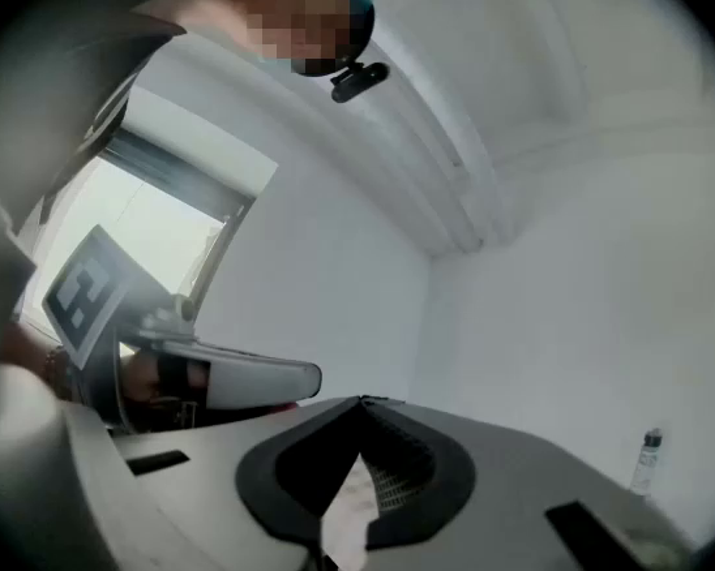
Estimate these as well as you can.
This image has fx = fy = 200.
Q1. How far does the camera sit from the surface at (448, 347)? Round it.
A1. I'd estimate 89 centimeters.

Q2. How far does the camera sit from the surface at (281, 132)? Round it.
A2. I'd estimate 64 centimeters.

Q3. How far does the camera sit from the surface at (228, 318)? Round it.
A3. I'd estimate 50 centimeters.

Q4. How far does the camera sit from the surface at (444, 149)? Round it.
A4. I'd estimate 117 centimeters.

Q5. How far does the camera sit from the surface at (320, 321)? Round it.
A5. I'd estimate 71 centimeters.

